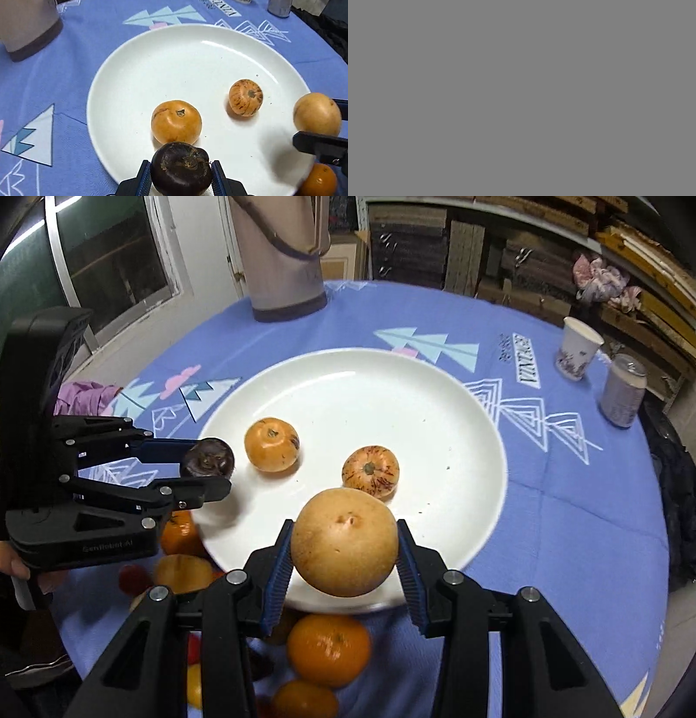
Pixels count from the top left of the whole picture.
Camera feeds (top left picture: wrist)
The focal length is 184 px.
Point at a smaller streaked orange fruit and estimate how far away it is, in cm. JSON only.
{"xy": [246, 98], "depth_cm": 17.7}
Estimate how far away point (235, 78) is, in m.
0.230
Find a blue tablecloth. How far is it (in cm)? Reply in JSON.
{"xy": [62, 94], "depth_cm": 21.5}
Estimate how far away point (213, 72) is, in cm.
23.4
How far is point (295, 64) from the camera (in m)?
0.269
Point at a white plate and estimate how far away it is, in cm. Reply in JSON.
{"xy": [181, 59], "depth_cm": 24.3}
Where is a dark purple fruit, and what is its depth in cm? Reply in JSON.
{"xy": [181, 172], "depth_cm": 10.5}
